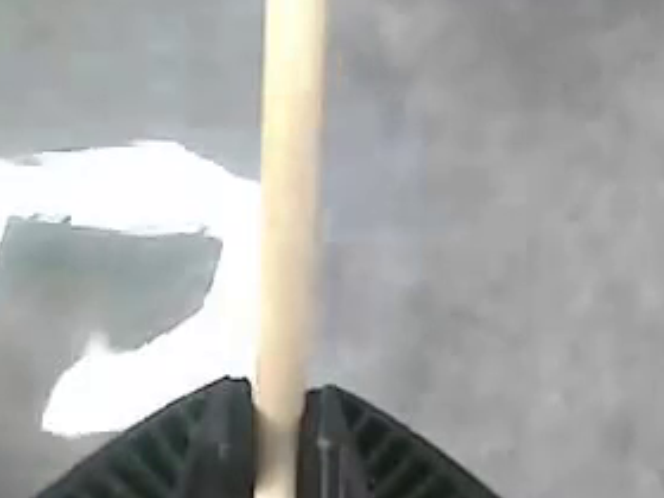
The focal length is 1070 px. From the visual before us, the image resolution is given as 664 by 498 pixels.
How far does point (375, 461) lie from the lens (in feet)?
0.383

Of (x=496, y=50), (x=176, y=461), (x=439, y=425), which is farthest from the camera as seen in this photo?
(x=439, y=425)

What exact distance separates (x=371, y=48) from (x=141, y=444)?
0.085 metres

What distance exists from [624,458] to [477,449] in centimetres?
2.8

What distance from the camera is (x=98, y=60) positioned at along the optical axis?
7.07 inches

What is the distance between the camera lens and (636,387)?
0.198 m

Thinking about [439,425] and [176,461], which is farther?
[439,425]

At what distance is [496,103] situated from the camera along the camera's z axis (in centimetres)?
18.0

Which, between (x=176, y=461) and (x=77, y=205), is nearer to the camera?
(x=176, y=461)

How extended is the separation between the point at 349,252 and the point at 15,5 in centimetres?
7.0

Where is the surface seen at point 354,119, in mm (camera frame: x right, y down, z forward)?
(4, -22, 182)

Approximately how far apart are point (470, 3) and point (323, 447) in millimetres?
85

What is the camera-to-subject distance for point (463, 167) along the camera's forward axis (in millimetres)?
184

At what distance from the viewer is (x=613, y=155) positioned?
0.182 meters

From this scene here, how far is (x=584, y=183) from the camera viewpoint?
18.4 cm

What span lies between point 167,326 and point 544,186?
0.073 m

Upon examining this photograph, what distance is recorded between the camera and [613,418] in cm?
20.0

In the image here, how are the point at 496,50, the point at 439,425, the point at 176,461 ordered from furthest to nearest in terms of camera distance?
the point at 439,425 → the point at 496,50 → the point at 176,461

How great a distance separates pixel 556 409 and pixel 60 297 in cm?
9.4

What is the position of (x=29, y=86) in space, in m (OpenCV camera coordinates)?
(-0.051, -0.027, 0.182)

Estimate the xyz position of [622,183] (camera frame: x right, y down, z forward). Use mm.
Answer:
(50, -11, 184)

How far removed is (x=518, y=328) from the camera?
19.5 centimetres
